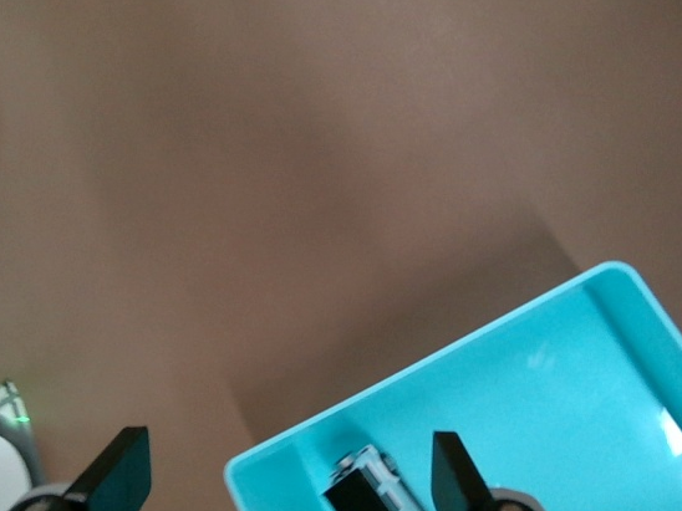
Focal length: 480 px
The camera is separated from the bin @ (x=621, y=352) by 0.376 m.
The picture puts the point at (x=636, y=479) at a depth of 0.366 m.
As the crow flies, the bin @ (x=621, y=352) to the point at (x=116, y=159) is 0.542 m.
